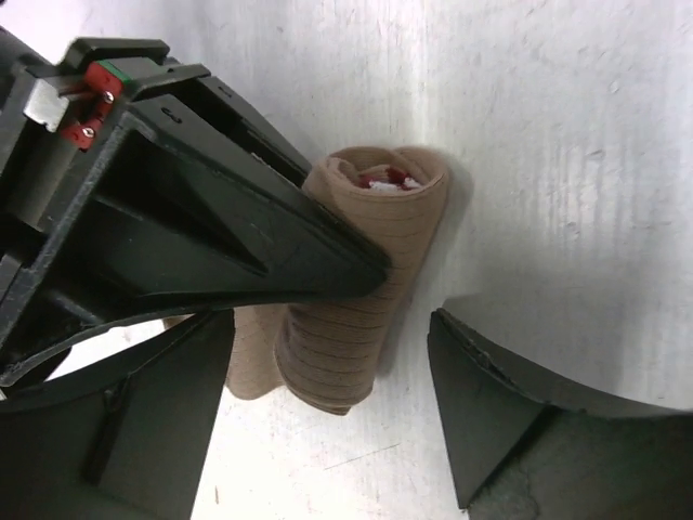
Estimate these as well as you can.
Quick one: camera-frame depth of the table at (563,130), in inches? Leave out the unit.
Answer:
4.7
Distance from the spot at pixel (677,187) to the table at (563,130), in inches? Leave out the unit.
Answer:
1.2
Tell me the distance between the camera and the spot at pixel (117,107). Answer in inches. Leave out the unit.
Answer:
3.7
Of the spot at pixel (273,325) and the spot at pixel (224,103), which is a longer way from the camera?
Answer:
spot at pixel (273,325)
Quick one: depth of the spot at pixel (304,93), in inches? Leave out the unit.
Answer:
6.9
